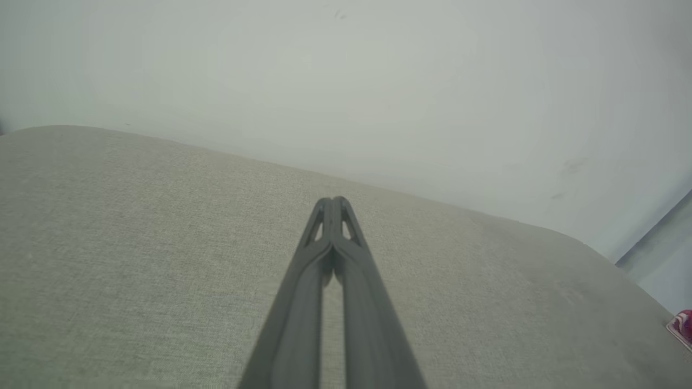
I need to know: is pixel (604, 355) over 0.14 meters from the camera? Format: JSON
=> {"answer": true}
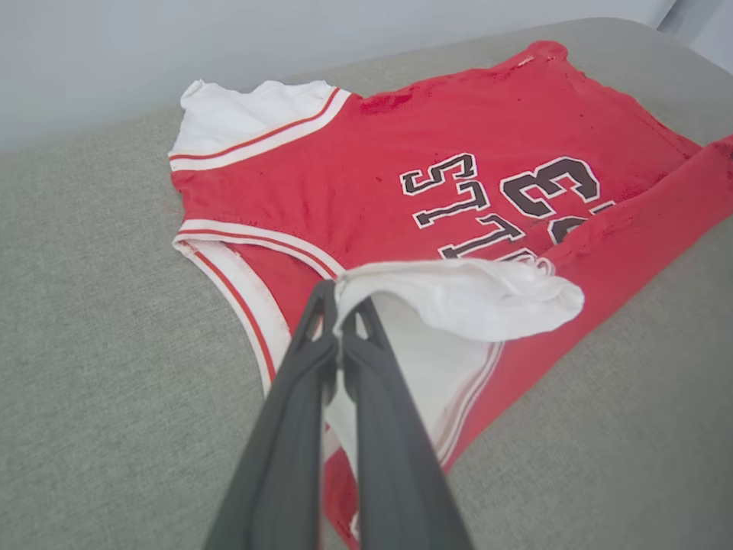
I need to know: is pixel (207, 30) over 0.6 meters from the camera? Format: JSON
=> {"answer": false}
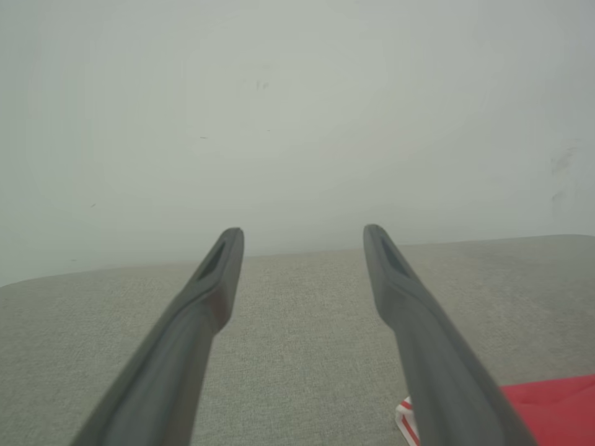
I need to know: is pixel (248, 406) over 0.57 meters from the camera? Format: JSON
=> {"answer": false}
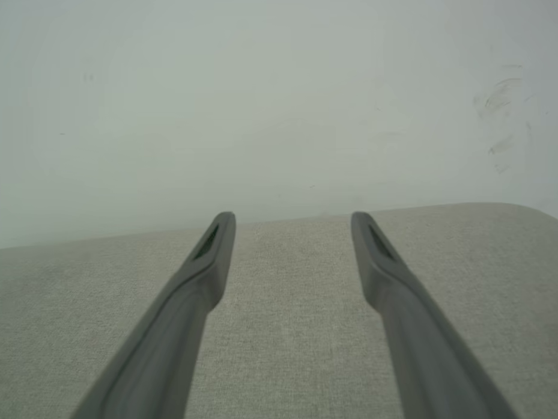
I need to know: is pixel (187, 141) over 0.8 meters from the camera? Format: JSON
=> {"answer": false}
